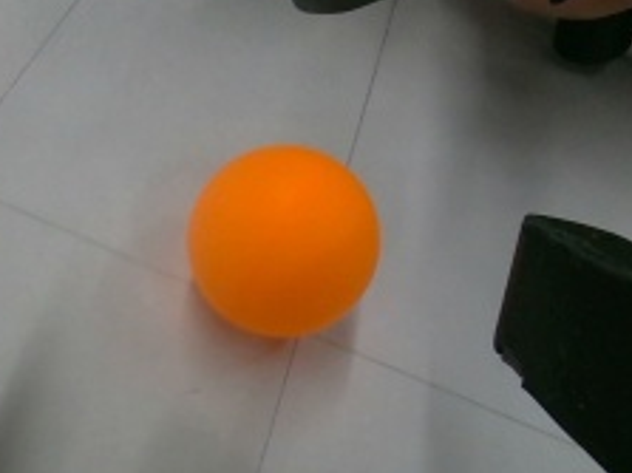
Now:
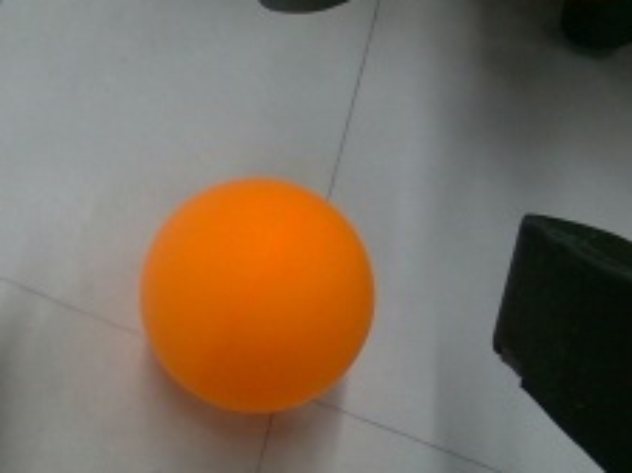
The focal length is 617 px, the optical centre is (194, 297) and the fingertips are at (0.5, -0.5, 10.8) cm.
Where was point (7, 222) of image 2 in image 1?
[73, 187]
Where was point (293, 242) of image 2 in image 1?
[315, 191]
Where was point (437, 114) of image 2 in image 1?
[442, 118]
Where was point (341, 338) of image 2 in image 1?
[350, 279]
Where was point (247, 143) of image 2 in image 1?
[275, 133]
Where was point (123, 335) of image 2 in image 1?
[169, 281]
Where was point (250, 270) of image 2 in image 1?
[280, 212]
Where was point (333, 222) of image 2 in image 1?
[349, 182]
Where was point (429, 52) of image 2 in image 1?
[435, 65]
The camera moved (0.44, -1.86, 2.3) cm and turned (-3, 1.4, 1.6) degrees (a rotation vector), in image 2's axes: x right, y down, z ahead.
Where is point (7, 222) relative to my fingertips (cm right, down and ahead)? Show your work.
Match in image 1: (73, 187)
Lens distortion: small
Corrected for the turn = (73, 187) rotated by (3, -1.4, -1.6) degrees = (52, 156)
Parallax in y = 156 - 222 = -66 px
Pixels from centre = 156 - 297 = -141 px
Depth = (focal length * move down - pixels from centre * move ahead) / parallax = (617 * (-1.86) - (-141) * 2.3) / (-66) = (-1147.62 - (-324.3)) / (-66) = -823.32 / (-66) = 12.5 cm
Right of the camera = (x - centre x) * depth / focal length = (7 - 194) * 12.5 / 617 = -3.8 cm
Down from the camera = (y - centre y) * depth / focal length = (222 - 297) * 12.5 / 617 = -1.5 cm
From the fingertips = (right, down, depth) - fingertips = (-3.8, -1.5, 12.5) - (0.5, -0.5, 10.8) = (-4.3, -1.0, 1.7) cm
If I closed now, would that point be between the fingertips? no
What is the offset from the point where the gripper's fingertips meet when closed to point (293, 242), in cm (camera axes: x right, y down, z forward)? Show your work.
Match in image 1: (315, 191)
Lens distortion: small
Corrected for the turn = (315, 191) rotated by (3, -1.4, -1.6) degrees = (297, 155)
Parallax in y = 155 - 242 = -87 px
Pixels from centre = 155 - 297 = -142 px
Depth = (focal length * move down - pixels from centre * move ahead) / parallax = (617 * (-1.86) - (-142) * 2.3) / (-87) = (-1147.62 - (-326.6)) / (-87) = -821.02 / (-87) = 9.4 cm
Right of the camera = (x - centre x) * depth / focal length = (293 - 194) * 9.4 / 617 = 1.5 cm
Down from the camera = (y - centre y) * depth / focal length = (242 - 297) * 9.4 / 617 = -0.8 cm
From the fingertips = (right, down, depth) - fingertips = (1.5, -0.8, 9.4) - (0.5, -0.5, 10.8) = (1.0, -0.3, -1.4) cm
If I closed now, would that point be between the fingertips? yes
